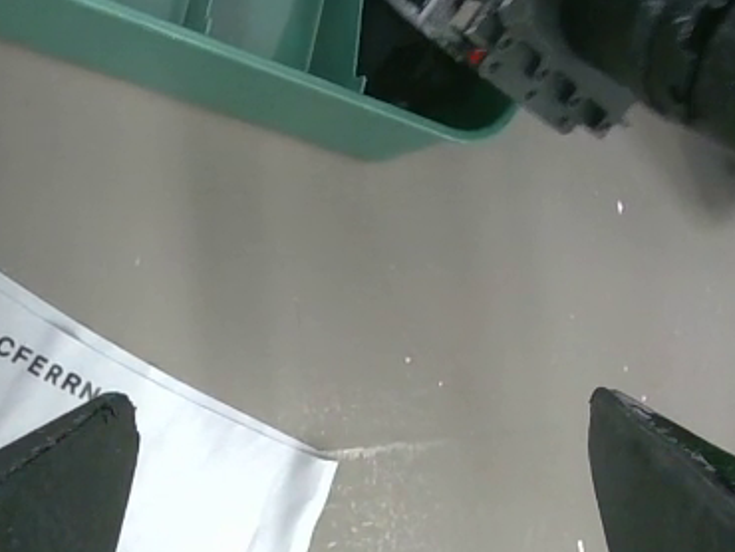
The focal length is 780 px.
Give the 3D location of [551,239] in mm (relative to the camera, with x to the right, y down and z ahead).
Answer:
(97, -19, 415)

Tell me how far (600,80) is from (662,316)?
0.731 ft

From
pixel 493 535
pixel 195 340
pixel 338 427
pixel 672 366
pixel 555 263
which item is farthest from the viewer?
pixel 672 366

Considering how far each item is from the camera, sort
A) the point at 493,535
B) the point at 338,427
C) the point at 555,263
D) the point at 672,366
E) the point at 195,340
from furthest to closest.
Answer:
the point at 672,366
the point at 555,263
the point at 493,535
the point at 338,427
the point at 195,340

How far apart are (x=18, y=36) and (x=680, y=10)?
244 millimetres

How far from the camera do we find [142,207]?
0.332m

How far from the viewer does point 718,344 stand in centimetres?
45.7

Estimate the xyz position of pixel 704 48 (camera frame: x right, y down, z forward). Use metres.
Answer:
(0.082, -0.055, 0.192)

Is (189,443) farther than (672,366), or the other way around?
(672,366)

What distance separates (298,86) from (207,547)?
0.196 meters

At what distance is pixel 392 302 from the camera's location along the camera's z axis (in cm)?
37.5

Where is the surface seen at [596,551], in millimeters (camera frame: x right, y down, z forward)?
(123, 148, 411)

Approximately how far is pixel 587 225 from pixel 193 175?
213mm

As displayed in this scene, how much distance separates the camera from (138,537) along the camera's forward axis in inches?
12.52

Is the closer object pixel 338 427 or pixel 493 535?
pixel 338 427

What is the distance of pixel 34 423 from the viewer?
306 mm

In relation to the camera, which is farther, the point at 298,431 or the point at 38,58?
the point at 298,431

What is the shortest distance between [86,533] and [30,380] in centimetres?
20.8

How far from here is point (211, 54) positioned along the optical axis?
27.0cm

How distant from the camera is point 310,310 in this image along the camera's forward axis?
0.358 m

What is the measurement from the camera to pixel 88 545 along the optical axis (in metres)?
0.121

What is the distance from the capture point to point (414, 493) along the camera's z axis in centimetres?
37.0

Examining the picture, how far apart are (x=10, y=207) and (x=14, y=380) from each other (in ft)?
0.228
